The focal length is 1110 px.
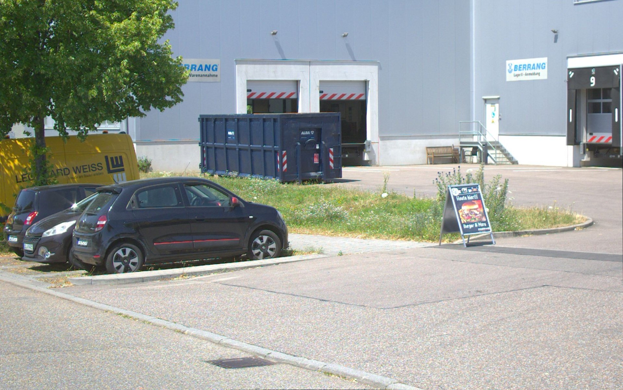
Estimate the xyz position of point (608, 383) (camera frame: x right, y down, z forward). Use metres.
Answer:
(2.13, 1.36, 7.92)

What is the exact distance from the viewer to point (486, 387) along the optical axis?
8.08 metres

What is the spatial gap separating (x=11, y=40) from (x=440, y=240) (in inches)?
377

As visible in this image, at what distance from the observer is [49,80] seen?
2437 centimetres

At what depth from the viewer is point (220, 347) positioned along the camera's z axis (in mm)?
10876

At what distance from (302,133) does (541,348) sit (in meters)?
29.3

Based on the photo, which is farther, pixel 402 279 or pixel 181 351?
pixel 402 279

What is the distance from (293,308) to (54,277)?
6826mm

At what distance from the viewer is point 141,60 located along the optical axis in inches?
965

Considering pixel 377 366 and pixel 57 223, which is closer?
pixel 377 366

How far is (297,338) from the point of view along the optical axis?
1081 centimetres

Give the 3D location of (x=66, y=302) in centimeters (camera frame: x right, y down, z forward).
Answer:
(-329, 150, 1504)

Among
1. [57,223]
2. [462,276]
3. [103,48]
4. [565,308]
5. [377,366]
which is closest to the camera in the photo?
[377,366]

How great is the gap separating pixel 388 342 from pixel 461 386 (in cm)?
225

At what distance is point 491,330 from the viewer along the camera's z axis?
10740 mm

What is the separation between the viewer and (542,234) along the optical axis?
67.4ft

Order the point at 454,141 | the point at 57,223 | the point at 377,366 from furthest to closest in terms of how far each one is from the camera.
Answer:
the point at 454,141 > the point at 57,223 > the point at 377,366

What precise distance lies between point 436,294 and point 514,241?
6508 mm

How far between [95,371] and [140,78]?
616 inches

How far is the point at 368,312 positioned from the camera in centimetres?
1237

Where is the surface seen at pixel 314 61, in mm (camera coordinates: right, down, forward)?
(247, -6027, 52104)

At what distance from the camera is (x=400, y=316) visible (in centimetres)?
1192

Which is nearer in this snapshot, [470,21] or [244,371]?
[244,371]
